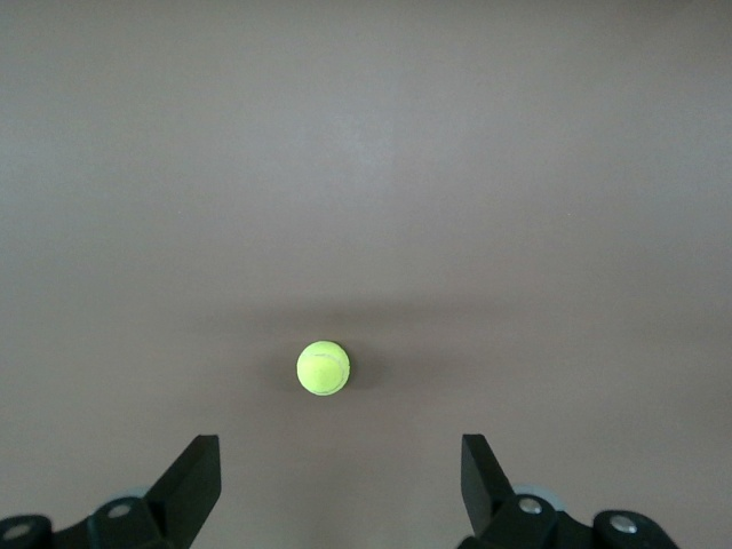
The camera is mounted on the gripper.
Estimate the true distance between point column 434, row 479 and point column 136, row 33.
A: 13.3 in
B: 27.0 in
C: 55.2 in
B
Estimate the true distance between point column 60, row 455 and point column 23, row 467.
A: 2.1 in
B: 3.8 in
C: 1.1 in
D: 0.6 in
A
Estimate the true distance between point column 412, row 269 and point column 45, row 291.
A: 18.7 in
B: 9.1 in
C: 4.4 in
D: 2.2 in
A
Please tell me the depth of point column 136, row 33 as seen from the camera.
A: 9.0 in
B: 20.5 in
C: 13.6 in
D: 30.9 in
B
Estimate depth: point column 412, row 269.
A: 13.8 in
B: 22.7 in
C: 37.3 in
B
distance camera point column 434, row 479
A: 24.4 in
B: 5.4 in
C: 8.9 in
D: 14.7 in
A
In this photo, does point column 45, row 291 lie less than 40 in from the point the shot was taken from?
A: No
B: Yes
B
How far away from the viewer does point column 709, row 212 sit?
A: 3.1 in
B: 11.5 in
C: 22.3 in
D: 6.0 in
C
